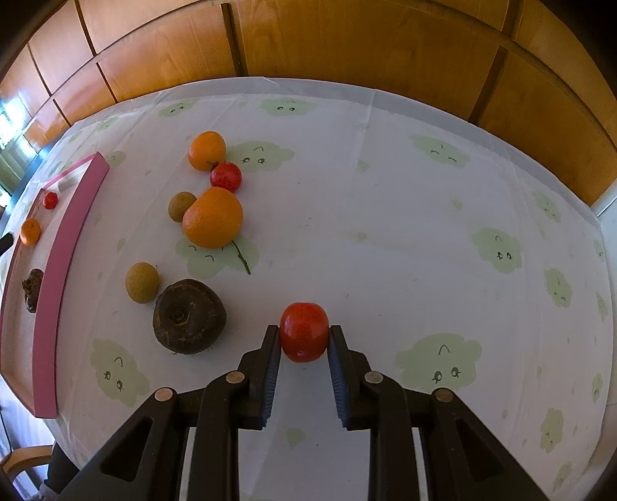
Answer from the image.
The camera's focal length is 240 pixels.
depth of the surface at (456, 355)	12.6 cm
true distance the surface at (469, 299) to the surface at (278, 227)	14.7 cm
the surface at (271, 195) depth (from camera)	17.4 cm
estimated depth of the surface at (278, 227)	16.3 cm
